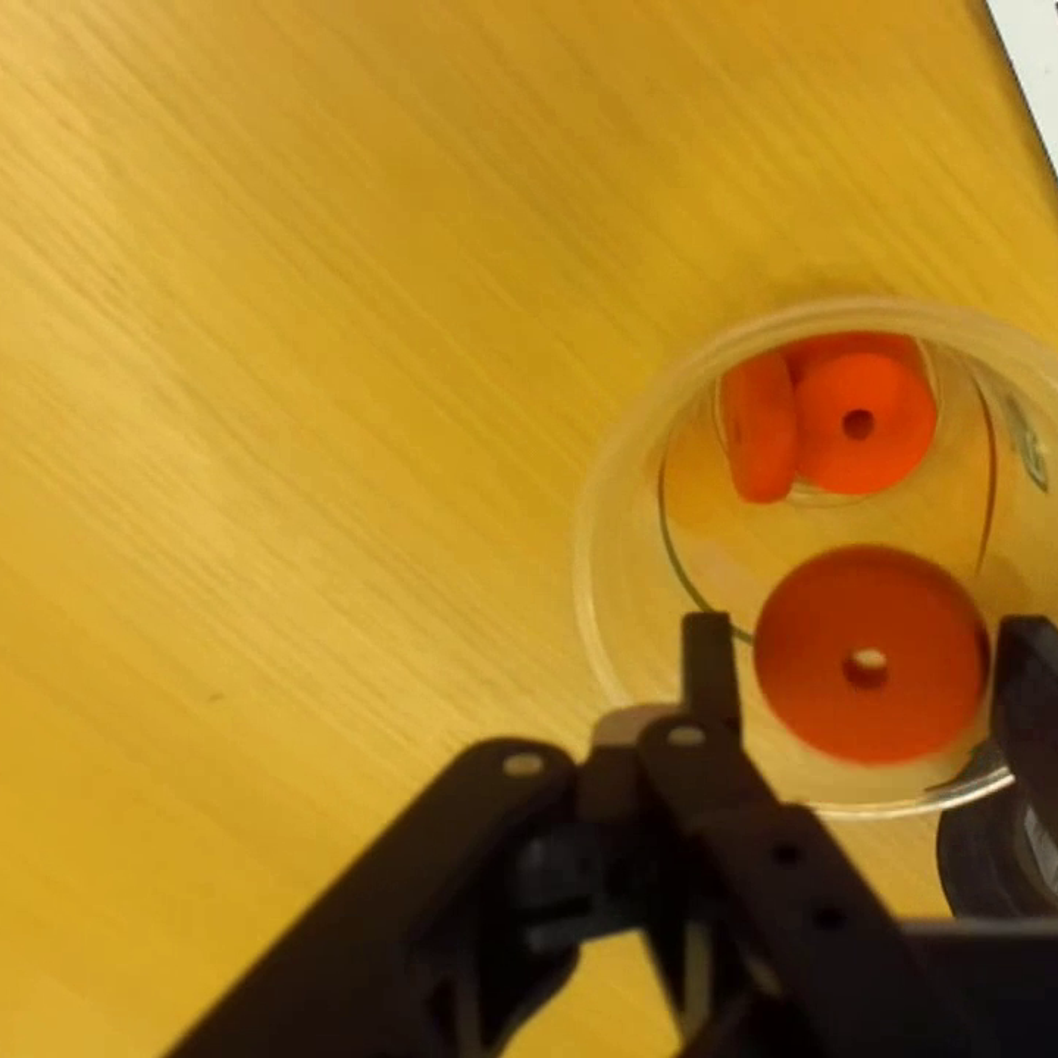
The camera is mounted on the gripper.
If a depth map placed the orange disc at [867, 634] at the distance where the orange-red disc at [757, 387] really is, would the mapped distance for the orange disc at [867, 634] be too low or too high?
Too high.

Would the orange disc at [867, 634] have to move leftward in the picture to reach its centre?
Yes.

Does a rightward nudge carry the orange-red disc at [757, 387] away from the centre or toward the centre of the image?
Away from the centre.

